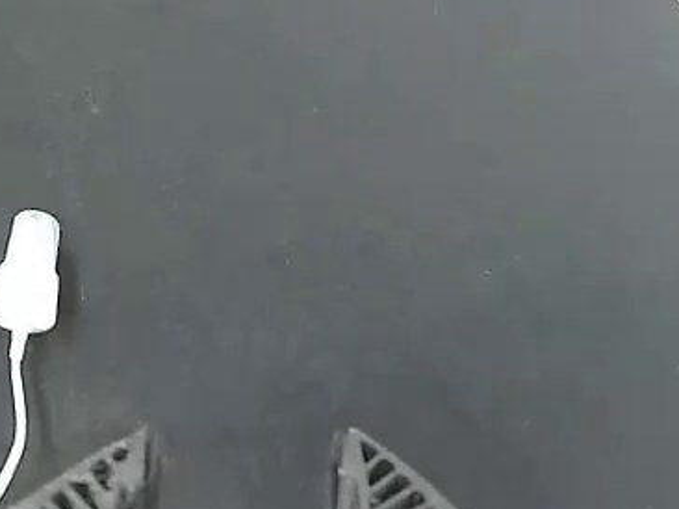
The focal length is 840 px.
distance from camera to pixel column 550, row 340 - 34 cm.
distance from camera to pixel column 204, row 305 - 31 cm.
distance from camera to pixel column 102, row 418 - 28 cm.
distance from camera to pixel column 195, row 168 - 34 cm.
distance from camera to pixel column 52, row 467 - 26 cm.
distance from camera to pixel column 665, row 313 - 36 cm.
